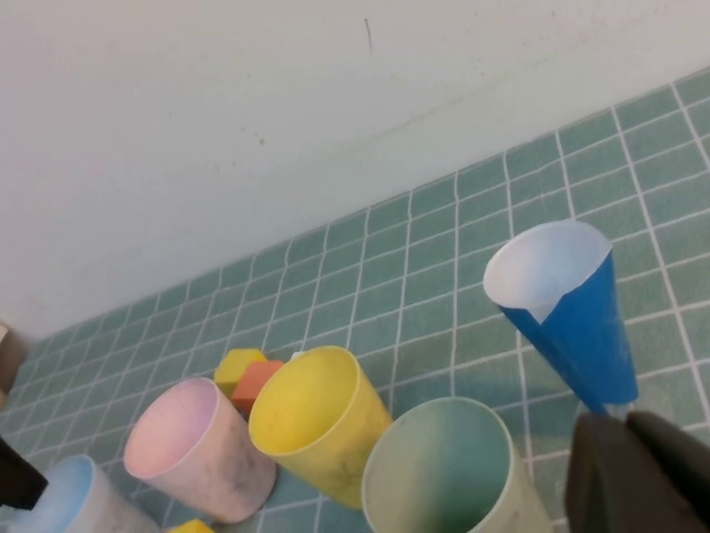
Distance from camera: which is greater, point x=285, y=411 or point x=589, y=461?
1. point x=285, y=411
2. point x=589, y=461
1
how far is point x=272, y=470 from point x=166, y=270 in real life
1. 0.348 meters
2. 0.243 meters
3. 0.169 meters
1
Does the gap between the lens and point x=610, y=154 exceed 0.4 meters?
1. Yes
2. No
1
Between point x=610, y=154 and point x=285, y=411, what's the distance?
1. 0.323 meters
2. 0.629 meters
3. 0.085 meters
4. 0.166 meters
1
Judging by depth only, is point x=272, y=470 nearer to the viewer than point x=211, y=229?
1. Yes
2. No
1
